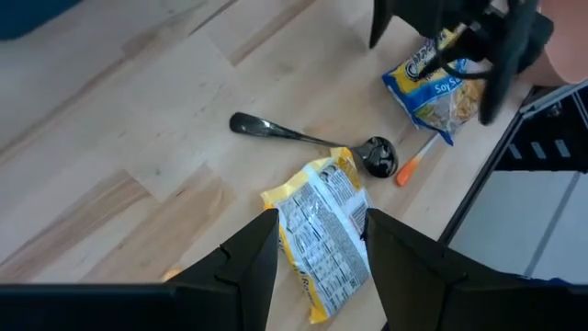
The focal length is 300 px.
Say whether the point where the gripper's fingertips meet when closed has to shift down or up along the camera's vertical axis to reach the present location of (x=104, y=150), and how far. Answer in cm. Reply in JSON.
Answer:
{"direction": "up", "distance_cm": 3.3}

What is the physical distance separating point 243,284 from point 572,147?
732 millimetres

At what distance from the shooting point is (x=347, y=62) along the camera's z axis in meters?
0.33

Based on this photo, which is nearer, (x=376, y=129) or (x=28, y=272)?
(x=28, y=272)

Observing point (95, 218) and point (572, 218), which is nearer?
point (95, 218)

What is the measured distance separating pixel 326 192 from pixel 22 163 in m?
0.23

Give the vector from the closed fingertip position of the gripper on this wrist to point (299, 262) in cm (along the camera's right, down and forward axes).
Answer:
(-0.8, 6.2, 14.8)

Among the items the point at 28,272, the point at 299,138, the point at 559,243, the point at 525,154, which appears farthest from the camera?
the point at 559,243

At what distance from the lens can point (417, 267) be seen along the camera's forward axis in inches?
2.71

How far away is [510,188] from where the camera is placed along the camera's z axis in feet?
5.98

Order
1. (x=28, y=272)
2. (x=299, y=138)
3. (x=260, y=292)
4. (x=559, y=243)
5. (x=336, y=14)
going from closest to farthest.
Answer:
(x=260, y=292) < (x=28, y=272) < (x=299, y=138) < (x=336, y=14) < (x=559, y=243)

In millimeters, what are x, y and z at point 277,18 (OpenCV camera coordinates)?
(-19, -148, 293)

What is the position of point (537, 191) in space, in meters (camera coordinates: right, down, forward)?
(1.596, 0.155, 1.953)

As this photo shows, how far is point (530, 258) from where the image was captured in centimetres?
191.1

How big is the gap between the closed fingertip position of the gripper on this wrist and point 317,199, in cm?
15.8

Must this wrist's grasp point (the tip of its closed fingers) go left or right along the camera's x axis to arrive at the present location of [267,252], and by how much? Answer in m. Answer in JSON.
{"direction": "left", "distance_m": 0.018}

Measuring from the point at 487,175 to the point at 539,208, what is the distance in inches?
81.31

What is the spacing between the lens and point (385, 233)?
0.281 feet

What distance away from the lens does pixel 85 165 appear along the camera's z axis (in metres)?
0.22

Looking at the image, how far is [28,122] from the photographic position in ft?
0.69

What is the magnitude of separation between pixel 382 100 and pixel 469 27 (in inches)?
4.53

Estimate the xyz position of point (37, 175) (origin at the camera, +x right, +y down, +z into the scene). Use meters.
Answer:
(-0.186, 0.005, 0.211)

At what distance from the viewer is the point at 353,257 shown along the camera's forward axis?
274 mm

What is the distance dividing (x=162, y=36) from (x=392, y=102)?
25.4 cm

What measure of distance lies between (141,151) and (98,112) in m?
0.04

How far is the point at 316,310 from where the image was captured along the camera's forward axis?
0.28 m

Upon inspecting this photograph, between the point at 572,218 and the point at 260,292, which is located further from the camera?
the point at 572,218
